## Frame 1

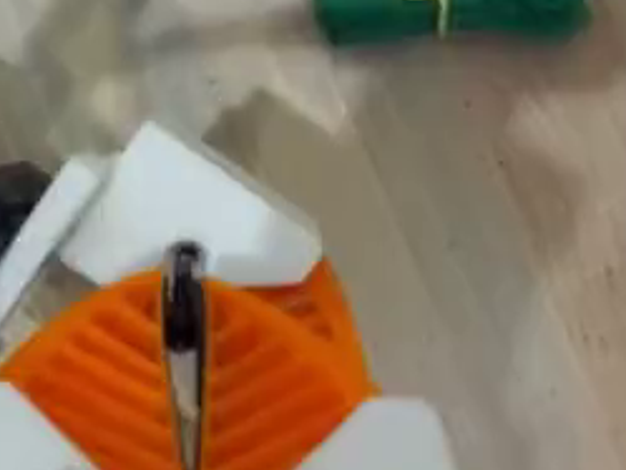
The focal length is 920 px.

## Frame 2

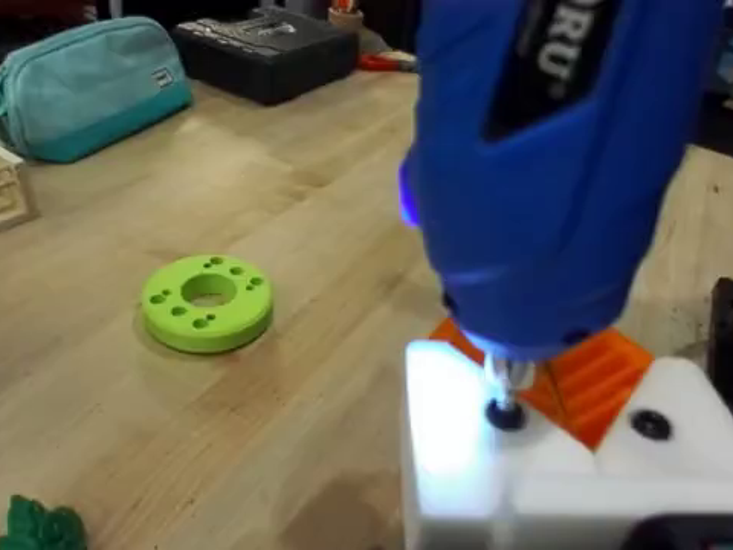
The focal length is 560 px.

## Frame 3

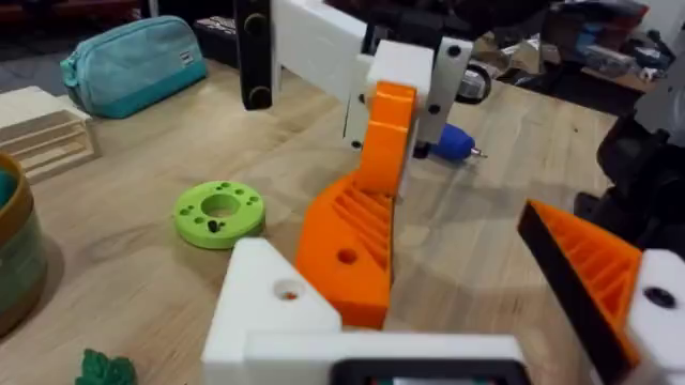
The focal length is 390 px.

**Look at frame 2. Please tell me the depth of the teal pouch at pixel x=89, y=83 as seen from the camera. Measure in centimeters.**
55cm

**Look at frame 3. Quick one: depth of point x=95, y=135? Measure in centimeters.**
45cm

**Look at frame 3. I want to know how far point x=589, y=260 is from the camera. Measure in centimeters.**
14cm

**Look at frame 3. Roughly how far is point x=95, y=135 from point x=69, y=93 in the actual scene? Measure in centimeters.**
11cm

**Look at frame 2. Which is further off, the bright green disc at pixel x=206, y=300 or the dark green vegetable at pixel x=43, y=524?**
the bright green disc

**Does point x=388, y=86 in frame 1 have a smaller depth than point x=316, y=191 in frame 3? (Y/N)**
Y

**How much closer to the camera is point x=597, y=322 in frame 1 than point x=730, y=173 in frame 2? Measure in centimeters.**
37cm

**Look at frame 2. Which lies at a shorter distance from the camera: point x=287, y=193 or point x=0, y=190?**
point x=0, y=190

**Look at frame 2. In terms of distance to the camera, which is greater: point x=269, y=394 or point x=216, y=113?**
point x=216, y=113

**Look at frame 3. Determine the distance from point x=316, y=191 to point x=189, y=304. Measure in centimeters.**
20cm

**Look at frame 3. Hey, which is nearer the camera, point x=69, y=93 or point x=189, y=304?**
point x=189, y=304

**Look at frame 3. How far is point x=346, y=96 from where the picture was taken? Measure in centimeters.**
30cm

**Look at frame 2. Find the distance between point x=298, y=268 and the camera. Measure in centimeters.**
46cm

